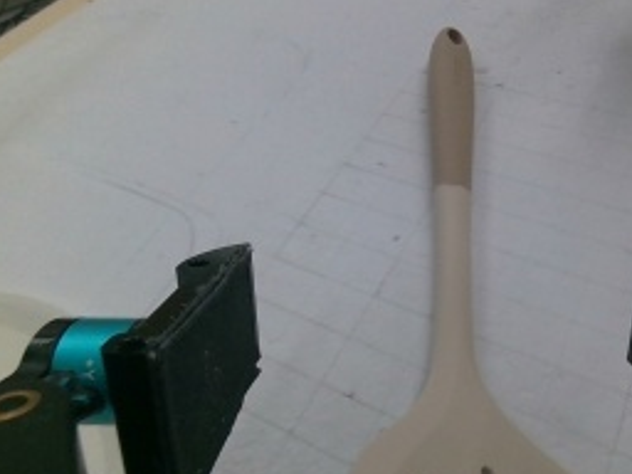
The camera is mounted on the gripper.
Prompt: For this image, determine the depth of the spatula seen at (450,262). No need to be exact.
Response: Roughly 202 millimeters.

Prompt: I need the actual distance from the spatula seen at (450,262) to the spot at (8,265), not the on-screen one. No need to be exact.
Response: I'd say 194 millimeters.

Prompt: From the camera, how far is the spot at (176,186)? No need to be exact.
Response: 268 millimeters, roughly.

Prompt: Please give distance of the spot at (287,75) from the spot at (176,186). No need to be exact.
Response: About 93 millimeters.

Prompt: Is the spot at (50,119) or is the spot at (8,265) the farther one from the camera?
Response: The spot at (50,119) is deeper.

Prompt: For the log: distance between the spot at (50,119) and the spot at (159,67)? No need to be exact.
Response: 67 millimeters or so.

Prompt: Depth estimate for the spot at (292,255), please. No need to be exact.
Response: 226 millimeters or so.

